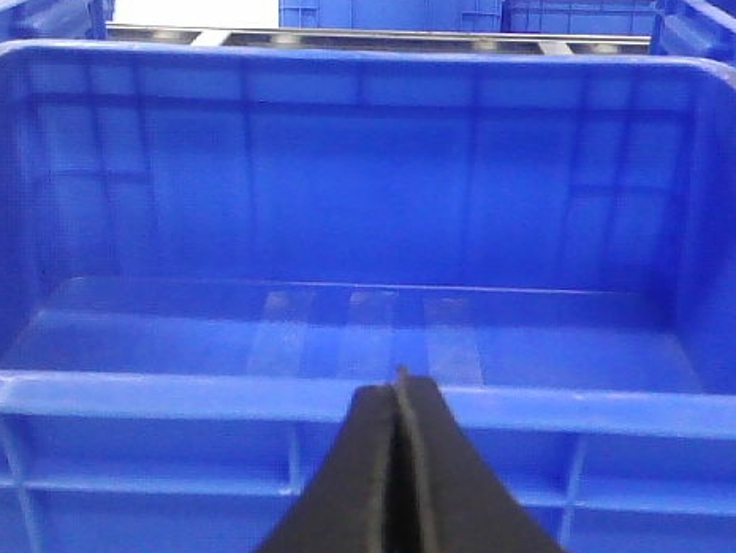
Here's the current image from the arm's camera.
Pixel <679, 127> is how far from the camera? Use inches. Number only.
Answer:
18.2
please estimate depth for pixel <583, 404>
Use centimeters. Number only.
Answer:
18.6
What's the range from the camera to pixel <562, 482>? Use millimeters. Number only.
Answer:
196
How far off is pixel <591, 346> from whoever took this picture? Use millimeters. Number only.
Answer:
477
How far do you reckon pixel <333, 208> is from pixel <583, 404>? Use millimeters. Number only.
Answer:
331
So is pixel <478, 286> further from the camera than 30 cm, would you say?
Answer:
yep
